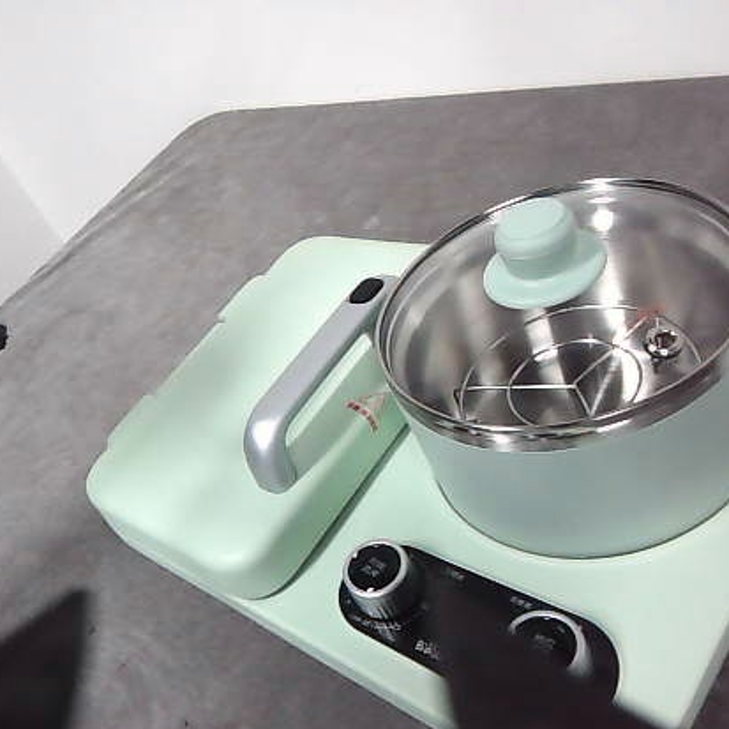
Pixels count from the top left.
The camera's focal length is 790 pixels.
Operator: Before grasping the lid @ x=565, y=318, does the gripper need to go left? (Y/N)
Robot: N
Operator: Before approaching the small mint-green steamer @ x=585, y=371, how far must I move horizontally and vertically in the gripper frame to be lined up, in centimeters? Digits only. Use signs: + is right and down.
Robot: 13.6, 2.9
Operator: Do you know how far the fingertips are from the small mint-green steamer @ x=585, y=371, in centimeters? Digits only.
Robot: 25.4
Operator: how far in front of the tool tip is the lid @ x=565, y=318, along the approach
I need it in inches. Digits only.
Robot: 9.0
